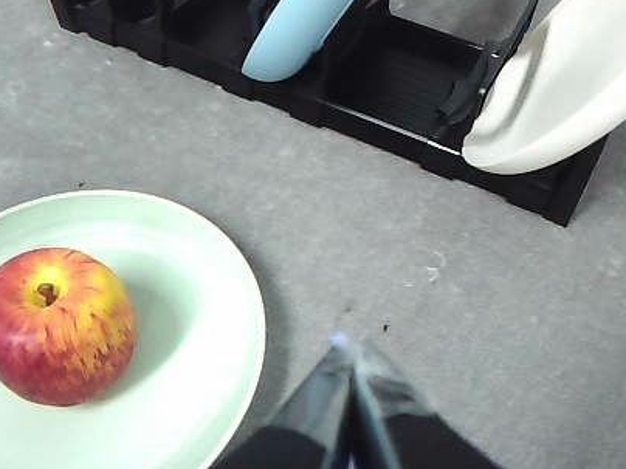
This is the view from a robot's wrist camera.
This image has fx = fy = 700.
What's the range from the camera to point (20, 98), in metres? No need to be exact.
0.50 metres

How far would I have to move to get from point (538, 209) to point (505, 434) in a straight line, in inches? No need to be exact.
6 inches

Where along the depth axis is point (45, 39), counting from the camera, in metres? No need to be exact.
0.54 metres

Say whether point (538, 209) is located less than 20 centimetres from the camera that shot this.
no

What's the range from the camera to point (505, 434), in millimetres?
362 millimetres

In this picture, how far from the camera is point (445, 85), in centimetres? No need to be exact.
50 centimetres

